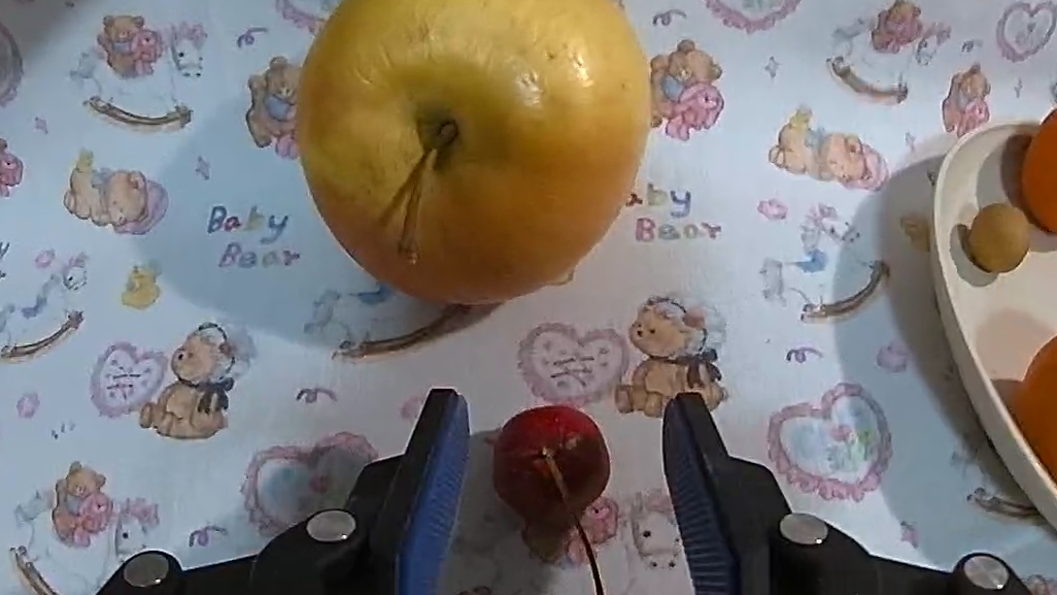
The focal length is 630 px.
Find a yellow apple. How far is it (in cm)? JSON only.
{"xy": [472, 93], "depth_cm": 13.0}
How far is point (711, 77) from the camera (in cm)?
20.8
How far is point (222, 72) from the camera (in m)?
0.18
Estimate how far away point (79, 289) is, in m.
0.17
